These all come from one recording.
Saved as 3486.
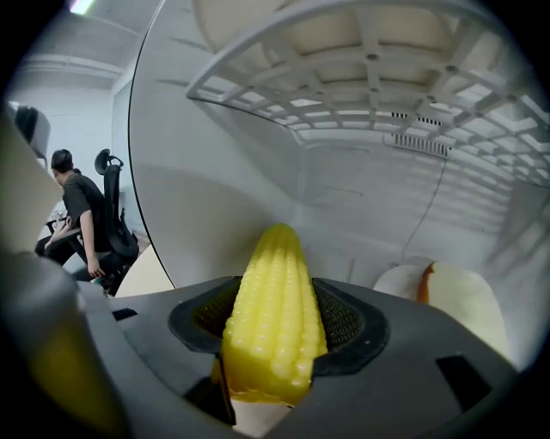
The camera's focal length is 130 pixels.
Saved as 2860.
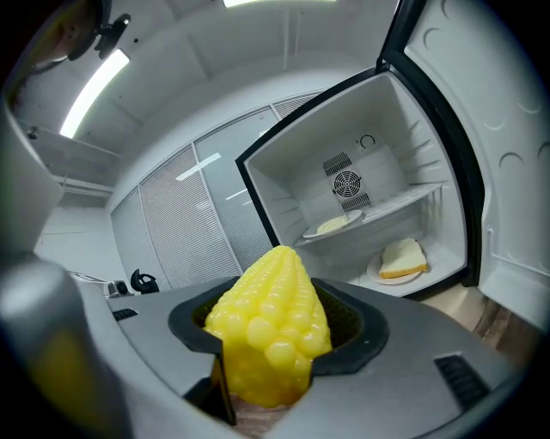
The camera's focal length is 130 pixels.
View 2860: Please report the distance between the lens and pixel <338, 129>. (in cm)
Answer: Around 28.5 centimeters
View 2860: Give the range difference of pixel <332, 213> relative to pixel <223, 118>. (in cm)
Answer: Around -95.9 centimeters
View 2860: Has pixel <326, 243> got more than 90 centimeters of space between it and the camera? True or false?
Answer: False
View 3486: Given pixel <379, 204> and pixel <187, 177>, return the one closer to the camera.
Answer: Pixel <187, 177>
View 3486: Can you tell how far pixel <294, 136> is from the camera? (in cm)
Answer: Around 16.3 centimeters
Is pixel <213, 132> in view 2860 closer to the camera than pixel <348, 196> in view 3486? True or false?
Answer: False
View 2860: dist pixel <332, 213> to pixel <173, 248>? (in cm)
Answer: Around 176.9 centimeters
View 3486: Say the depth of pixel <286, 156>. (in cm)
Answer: Around 16.3 centimeters
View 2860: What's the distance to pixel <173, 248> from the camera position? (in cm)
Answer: Around 134.0 centimeters
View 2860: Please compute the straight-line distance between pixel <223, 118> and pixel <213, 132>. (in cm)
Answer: Around 25.4 centimeters
